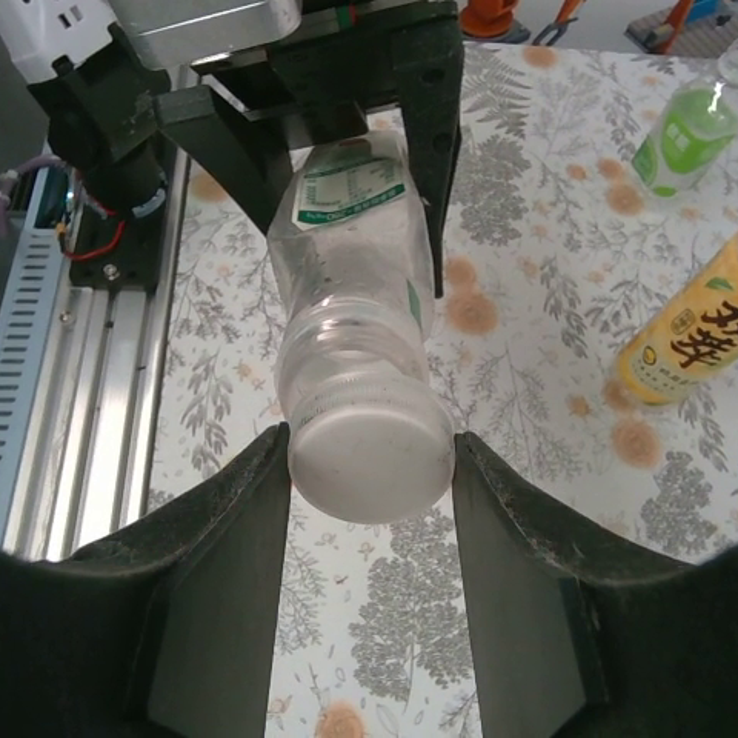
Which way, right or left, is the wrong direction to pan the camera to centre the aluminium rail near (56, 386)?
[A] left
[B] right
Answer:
[B]
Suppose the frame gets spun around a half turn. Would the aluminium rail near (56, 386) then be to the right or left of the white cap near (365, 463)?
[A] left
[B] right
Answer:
[B]
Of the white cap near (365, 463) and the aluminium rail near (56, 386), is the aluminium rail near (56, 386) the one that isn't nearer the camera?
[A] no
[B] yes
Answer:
[B]
